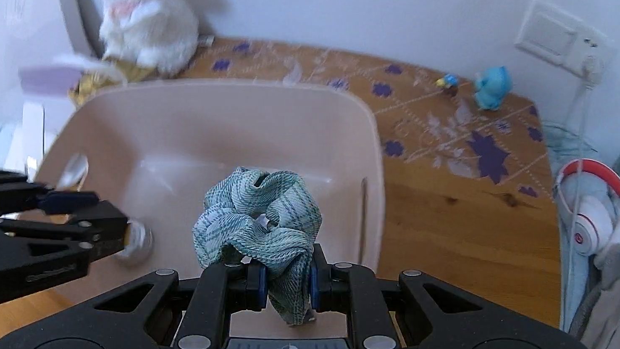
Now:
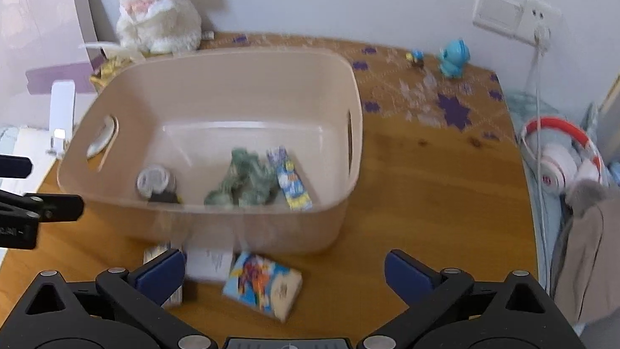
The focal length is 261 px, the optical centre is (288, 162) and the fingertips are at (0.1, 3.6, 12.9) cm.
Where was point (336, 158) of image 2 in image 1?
[347, 224]
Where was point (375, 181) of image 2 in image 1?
[392, 251]
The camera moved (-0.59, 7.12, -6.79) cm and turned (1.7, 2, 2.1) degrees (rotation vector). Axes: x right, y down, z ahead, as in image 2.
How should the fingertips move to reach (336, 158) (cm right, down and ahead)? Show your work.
Same point in image 1: (347, 224)
Lens distortion: small
Corrected for the turn = (347, 224) rotated by (-1.7, -2, -2.1) degrees = (340, 230)
Disparity in y = 230 - 158 = 72 px
Pixels from centre = 230 - 162 = 68 px
Depth = (focal length * move down - pixels from centre * move ahead) / disparity = (261 * 7.12 - 68 * (-6.79)) / 72 = (1858.32 - (-461.72)) / 72 = 2320.04 / 72 = 32.2 cm
Right of the camera = (x - centre x) * depth / focal length = (336 - 288) * 32.2 / 261 = 5.9 cm
Down from the camera = (y - centre y) * depth / focal length = (158 - 162) * 32.2 / 261 = -0.5 cm
From the fingertips = (right, down, depth) - fingertips = (5.9, -0.5, 32.2) - (0.1, 3.6, 12.9) = (5.8, -4.1, 19.3) cm
Between the fingers? no
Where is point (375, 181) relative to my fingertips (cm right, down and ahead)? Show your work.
Same point in image 1: (392, 251)
Lens distortion: too large to triangulate
Estimated depth ~ 30.2 cm
Right of the camera ~ 10.4 cm
Down from the camera ~ 2.2 cm
From the fingertips = (right, down, depth) - fingertips = (10.4, 2.2, 30.2) - (0.1, 3.6, 12.9) = (10.3, -1.4, 17.3) cm
Between the fingers? no
